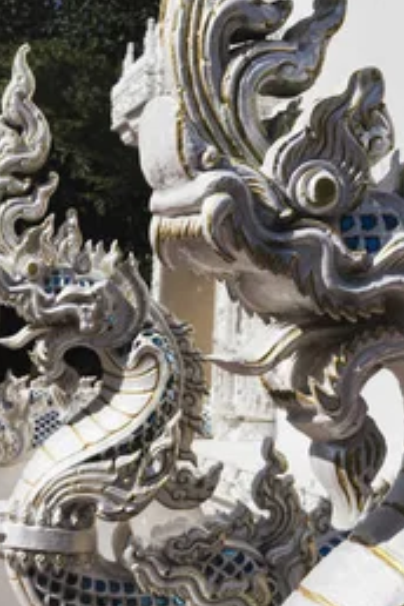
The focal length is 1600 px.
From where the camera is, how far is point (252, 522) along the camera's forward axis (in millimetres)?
3431

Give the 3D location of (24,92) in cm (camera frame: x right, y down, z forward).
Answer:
(-50, -59, 455)

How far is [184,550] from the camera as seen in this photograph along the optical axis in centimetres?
336

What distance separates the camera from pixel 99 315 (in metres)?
3.84

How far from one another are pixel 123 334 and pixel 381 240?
7.28 ft

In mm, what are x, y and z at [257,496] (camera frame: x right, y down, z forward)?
(117, 413, 3394)

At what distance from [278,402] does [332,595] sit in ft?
0.81

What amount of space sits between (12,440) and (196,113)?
20.1 ft

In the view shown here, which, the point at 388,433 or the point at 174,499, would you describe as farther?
the point at 388,433

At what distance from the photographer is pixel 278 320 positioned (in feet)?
5.68

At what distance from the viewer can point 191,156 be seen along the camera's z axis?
1.68 meters

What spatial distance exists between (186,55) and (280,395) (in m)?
0.39

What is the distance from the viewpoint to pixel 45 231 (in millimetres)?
4131

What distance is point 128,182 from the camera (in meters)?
15.6

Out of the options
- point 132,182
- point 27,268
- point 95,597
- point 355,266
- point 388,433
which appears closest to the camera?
point 355,266

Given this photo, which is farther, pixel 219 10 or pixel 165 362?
pixel 165 362

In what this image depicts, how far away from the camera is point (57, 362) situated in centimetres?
394

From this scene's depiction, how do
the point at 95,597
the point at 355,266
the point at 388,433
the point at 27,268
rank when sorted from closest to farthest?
the point at 355,266, the point at 95,597, the point at 27,268, the point at 388,433

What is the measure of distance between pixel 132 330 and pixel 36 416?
4.12 meters

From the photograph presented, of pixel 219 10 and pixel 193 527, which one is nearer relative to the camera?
pixel 219 10

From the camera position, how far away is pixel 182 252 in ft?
5.59

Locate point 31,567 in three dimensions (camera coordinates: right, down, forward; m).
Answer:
(-0.37, 0.58, 3.50)

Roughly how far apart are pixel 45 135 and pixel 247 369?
2787mm
